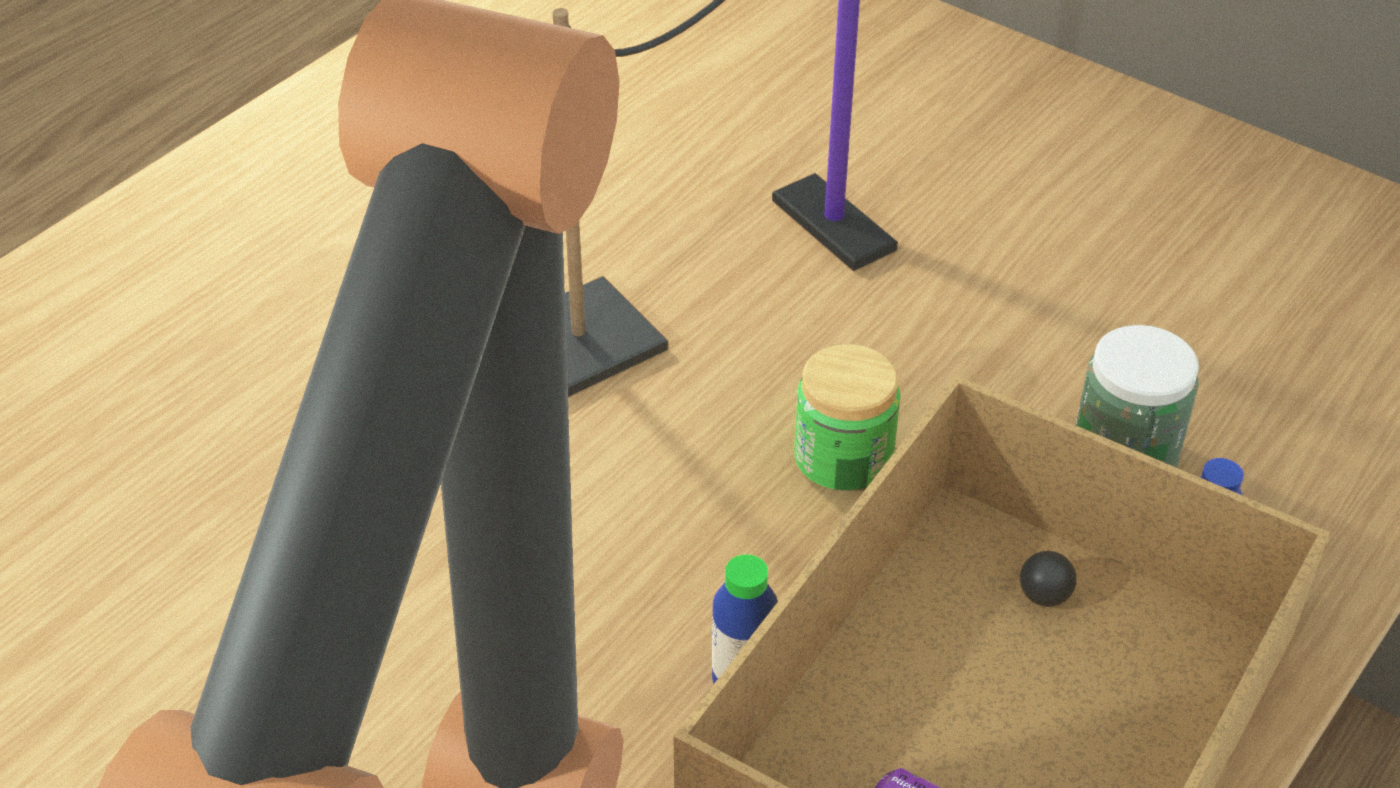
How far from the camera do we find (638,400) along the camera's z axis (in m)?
1.601

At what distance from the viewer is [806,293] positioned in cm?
170.0

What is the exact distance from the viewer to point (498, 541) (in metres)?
0.958

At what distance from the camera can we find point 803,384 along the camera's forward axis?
4.870 feet

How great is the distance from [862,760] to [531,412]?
538 mm

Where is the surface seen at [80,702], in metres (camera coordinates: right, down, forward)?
(-0.455, 0.227, 1.375)

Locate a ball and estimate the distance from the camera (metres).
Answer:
[1048, 578], 1.410 metres

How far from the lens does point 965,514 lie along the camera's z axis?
150.6 cm

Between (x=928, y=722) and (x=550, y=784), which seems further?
(x=928, y=722)

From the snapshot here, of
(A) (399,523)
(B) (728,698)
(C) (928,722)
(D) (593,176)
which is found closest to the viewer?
(A) (399,523)

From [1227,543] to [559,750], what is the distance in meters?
0.570

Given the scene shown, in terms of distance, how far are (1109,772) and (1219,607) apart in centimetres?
18.4

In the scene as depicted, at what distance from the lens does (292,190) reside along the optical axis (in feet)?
5.917

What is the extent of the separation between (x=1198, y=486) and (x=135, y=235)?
99.7 centimetres

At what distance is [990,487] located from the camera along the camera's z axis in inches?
58.98

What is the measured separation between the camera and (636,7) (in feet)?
6.665

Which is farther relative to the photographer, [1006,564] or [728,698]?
[1006,564]

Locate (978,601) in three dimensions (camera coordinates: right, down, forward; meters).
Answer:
(0.215, 0.160, 1.442)
